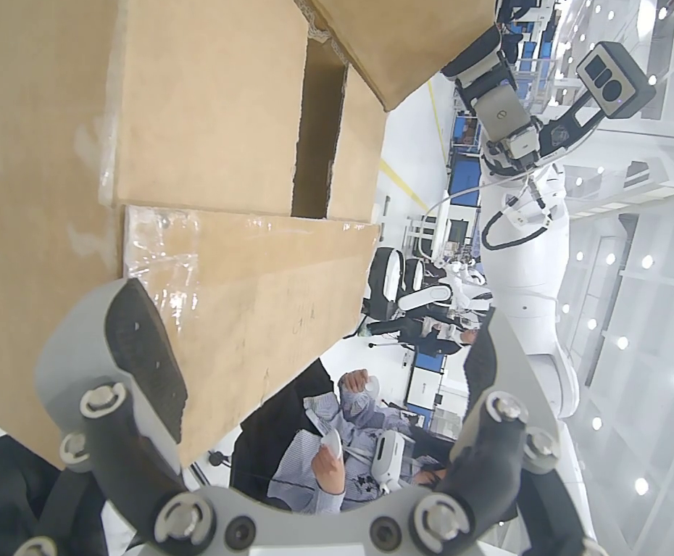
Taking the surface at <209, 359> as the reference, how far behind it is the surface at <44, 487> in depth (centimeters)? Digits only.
38.8
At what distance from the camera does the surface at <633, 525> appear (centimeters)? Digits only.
525.8
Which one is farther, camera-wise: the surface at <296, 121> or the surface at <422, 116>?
surface at <422, 116>
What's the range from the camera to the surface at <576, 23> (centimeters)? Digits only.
633.6
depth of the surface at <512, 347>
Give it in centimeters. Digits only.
10.1
